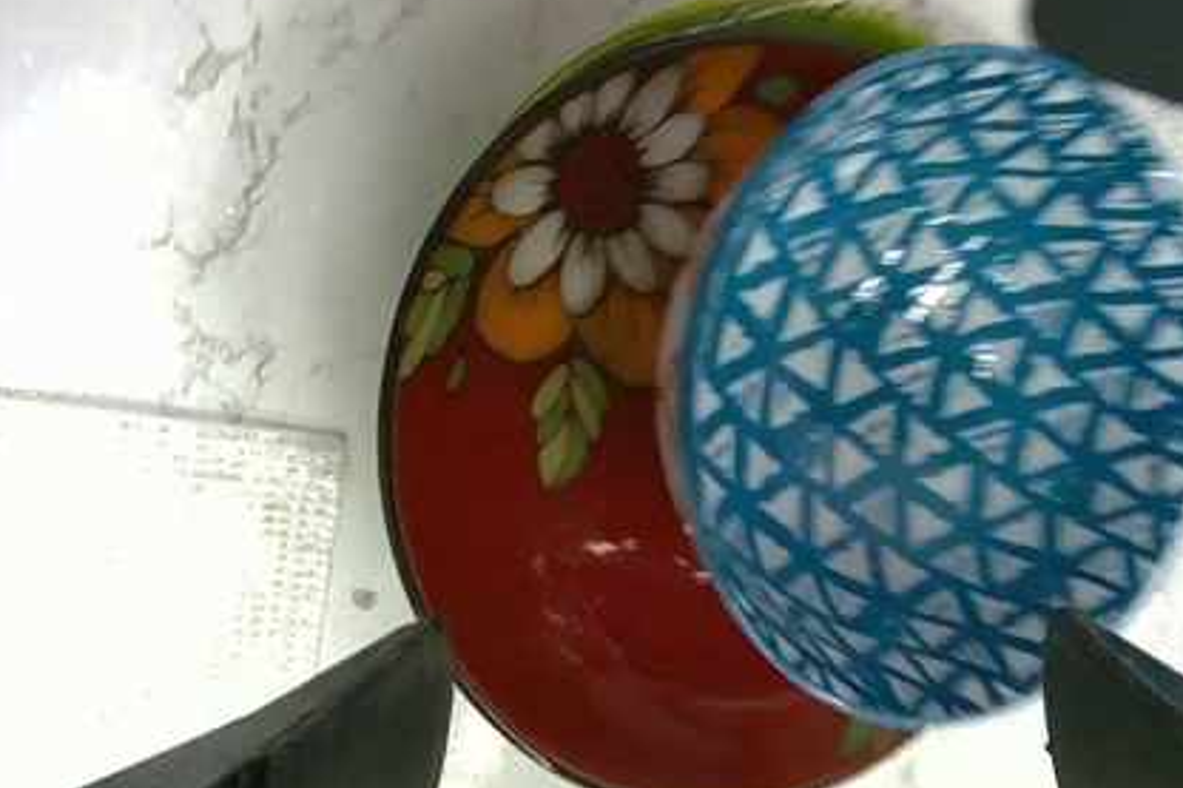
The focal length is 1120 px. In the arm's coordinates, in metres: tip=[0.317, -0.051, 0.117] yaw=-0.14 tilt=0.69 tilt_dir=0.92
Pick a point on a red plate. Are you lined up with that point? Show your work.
Red plate: pixel (544, 544)
Where the gripper would land if lowered vertically: (595, 488)
Error right in the image ≈ -0.012 m
Error up in the image ≈ -0.009 m
Image right, in the arm's axes = (cos(yaw), sin(yaw)) = (cos(-0.14), sin(-0.14)) = (0.990, -0.140)
Image up, in the arm's axes = (-sin(yaw), cos(yaw)) = (0.140, 0.990)
Move = error right × image right + error up × image up = -0.012 × (0.990, -0.140) + (-0.009) × (0.140, 0.990) = (-0.013, -0.007) m
Target = tip + move = (0.317, -0.051) + (-0.013, -0.007) = (0.304, -0.058) m
Distance to move = √((-0.013)² + (-0.007)²) = 0.015 m
Lined up (within 0.02 m)? 0.015 < 0.02, so yes
